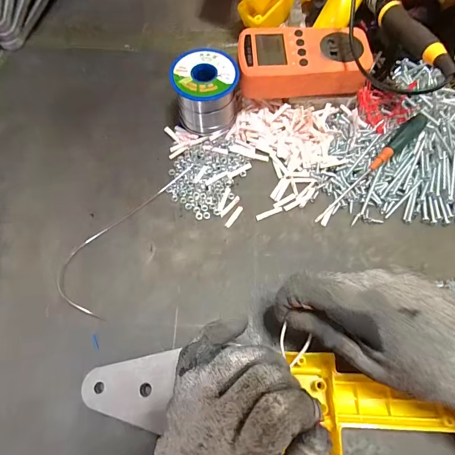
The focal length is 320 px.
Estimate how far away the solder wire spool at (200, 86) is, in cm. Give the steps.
Opposite edges: (204, 48), (204, 135)
Real span parallel to the image plane ≈ 9.1 cm
Apparent span = 135 − 48 = 87 px
Distance = focal length × real span ÷ apparent span = 320 × 9.1 ÷ 87 = 33.5 cm
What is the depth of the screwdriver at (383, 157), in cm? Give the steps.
Opposite edges: (316, 222), (424, 115)
Real span parallel to the image plane ≈ 15.2 cm
Apparent span = √((424 − 316)² + (222 − 115)²) = 152 px
Distance = focal length × real span ÷ apparent span = 320 × 15.2 ÷ 152 = 32.0 cm
